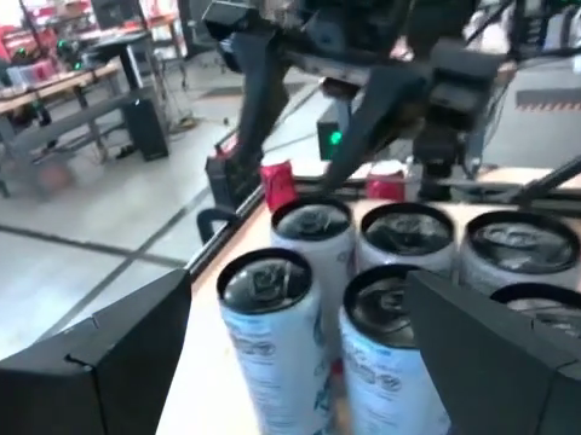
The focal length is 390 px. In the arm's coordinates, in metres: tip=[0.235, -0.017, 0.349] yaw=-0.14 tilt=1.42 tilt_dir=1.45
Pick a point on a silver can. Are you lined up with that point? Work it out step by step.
Silver can: pixel (522, 248)
Where the gripper would land, going straight down: (321, 420)
Gap right in the picture ≈ 0.112 m
Gap up in the picture ≈ 0.078 m
Picture right, in the arm's axes = (cos(yaw), sin(yaw)) = (cos(-0.14), sin(-0.14)) = (0.990, -0.140)
Picture up, in the arm's axes = (-sin(yaw), cos(yaw)) = (0.140, 0.990)
Move = gap right · picture right + gap up · picture up = 0.112 · (0.990, -0.140) + 0.078 · (0.140, 0.990) = (0.122, 0.062) m
New position = tip + move = (0.235, -0.017) + (0.122, 0.062) = (0.357, 0.045) m
Length of the move = √(0.122² + 0.062²) = 0.137 m
Lined up (within 0.02 m)? 0.137 ≥ 0.02, so no
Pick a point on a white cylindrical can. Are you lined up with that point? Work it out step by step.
White cylindrical can: pixel (406, 228)
Where the gripper would land, going straight down: (321, 420)
Gap right in the picture ≈ 0.063 m
Gap up in the picture ≈ 0.111 m
Picture right, in the arm's axes = (cos(yaw), sin(yaw)) = (cos(-0.14), sin(-0.14)) = (0.990, -0.140)
Picture up, in the arm's axes = (-sin(yaw), cos(yaw)) = (0.140, 0.990)
Move = gap right · picture right + gap up · picture up = 0.063 · (0.990, -0.140) + 0.111 · (0.140, 0.990) = (0.078, 0.101) m
New position = tip + move = (0.235, -0.017) + (0.078, 0.101) = (0.313, 0.084) m
Length of the move = √(0.078² + 0.101²) = 0.128 m
Lined up (within 0.02 m)? 0.128 ≥ 0.02, so no
